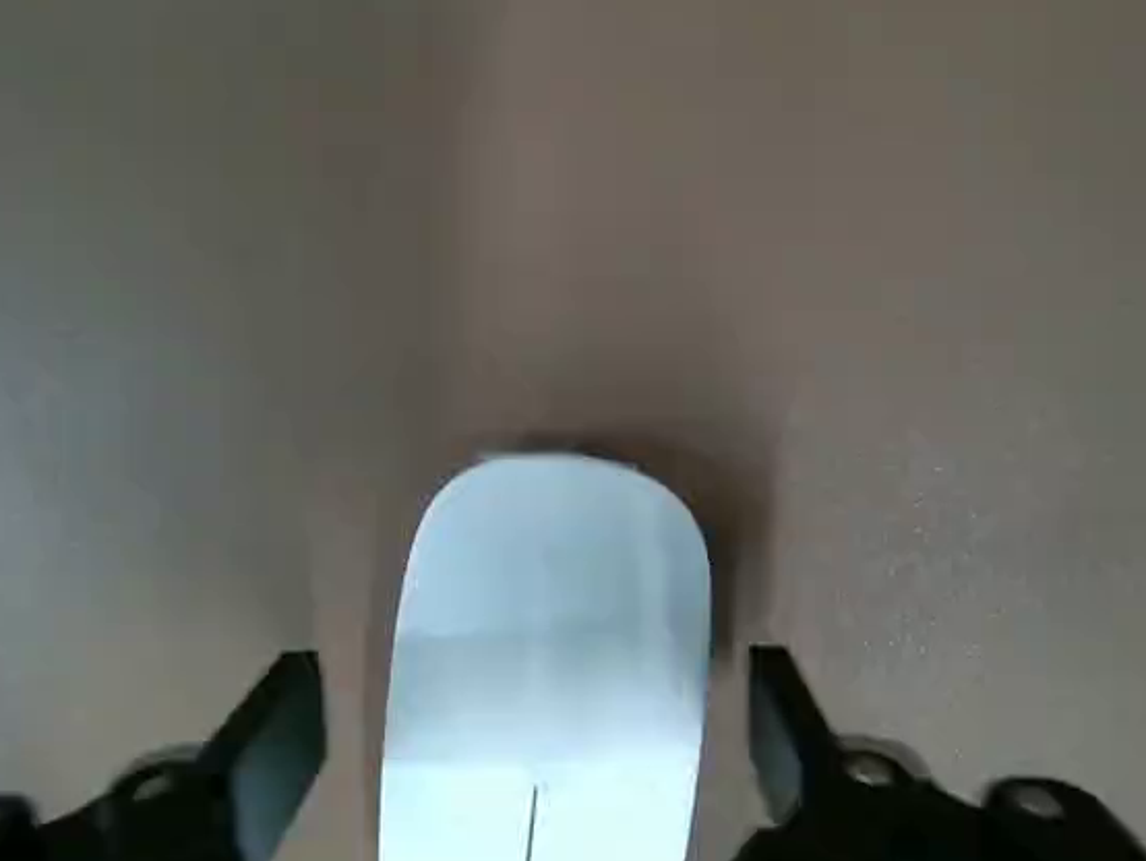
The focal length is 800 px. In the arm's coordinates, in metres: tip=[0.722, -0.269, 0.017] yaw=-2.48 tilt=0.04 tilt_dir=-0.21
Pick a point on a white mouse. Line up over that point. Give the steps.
White mouse: at (549, 702)
Where the gripper would land: (542, 660)
Offset right in the picture ≈ 0.003 m
Offset up in the picture ≈ -0.003 m
Picture right, in the arm's axes = (cos(yaw), sin(yaw)) = (cos(-2.48), sin(-2.48)) = (-0.789, -0.614)
Picture up, in the arm's axes = (-sin(yaw), cos(yaw)) = (0.614, -0.789)
Move = offset right × picture right + offset up × picture up = 0.003 × (-0.789, -0.614) + (-0.003) × (0.614, -0.789) = (-0.004, 0.001) m
New position = tip + move = (0.722, -0.269) + (-0.004, 0.001) = (0.718, -0.268) m
Distance to move = √((-0.004)² + 0.001²) = 0.004 m
Lined up to begin with (within 0.02 m)? 0.004 < 0.02, so yes
